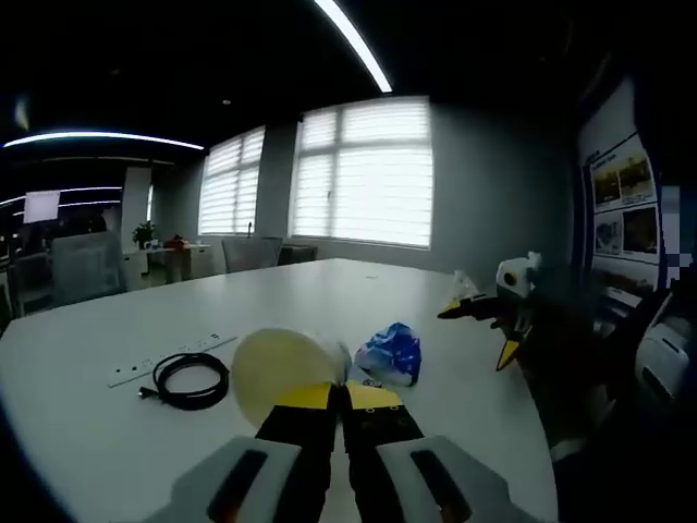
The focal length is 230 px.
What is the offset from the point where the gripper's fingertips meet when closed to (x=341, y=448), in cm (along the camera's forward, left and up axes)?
(7.6, -0.1, -13.5)

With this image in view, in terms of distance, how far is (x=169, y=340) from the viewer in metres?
0.364

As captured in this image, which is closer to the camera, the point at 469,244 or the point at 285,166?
the point at 469,244

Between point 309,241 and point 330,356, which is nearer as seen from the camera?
point 330,356

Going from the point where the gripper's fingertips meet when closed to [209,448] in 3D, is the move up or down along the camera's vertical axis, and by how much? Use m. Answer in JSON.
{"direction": "down", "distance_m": 0.133}

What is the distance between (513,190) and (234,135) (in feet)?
14.503

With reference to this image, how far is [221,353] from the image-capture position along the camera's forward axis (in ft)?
1.196

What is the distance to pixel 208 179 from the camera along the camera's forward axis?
12.516 feet

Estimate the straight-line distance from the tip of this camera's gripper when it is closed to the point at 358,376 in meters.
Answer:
0.219

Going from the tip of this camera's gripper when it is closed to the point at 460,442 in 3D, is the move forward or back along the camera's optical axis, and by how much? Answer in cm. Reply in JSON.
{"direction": "forward", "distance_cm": 7.1}

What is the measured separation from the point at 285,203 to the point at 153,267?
3.886 metres

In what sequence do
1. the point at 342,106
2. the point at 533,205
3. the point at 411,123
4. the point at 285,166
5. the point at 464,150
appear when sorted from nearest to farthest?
the point at 533,205 < the point at 464,150 < the point at 411,123 < the point at 342,106 < the point at 285,166

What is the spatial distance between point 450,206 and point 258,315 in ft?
6.794

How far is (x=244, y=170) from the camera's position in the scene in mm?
3289

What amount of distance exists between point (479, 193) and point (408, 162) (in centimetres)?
80.4

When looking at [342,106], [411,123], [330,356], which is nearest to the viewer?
[330,356]

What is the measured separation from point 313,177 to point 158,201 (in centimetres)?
545.1

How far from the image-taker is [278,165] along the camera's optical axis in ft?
9.435

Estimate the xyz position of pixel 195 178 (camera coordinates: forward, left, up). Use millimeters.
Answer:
(3947, 3236, 2180)

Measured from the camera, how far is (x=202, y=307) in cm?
57.3

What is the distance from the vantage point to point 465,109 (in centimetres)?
171.3

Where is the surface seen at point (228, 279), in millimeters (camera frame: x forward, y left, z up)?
(937, 512, -8)

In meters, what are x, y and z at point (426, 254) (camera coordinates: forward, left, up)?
(2.184, -0.830, 0.231)

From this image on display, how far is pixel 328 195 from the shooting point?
8.666 ft

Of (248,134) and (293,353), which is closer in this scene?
(293,353)

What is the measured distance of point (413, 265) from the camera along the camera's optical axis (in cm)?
225.8

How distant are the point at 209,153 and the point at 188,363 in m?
5.144
